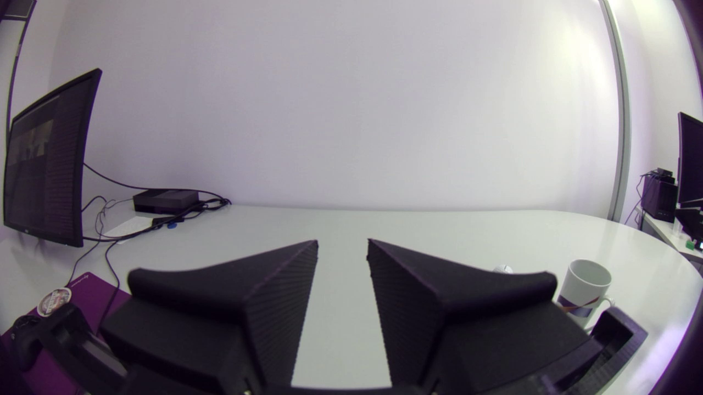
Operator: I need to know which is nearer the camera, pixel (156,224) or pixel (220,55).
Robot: Looking at pixel (156,224) and pixel (220,55), what sits nearer the lens is pixel (156,224).
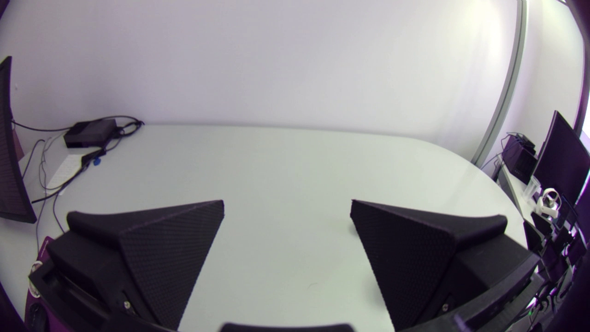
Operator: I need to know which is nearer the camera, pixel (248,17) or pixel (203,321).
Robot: Looking at pixel (248,17) and pixel (203,321), what sits nearer the lens is pixel (203,321).
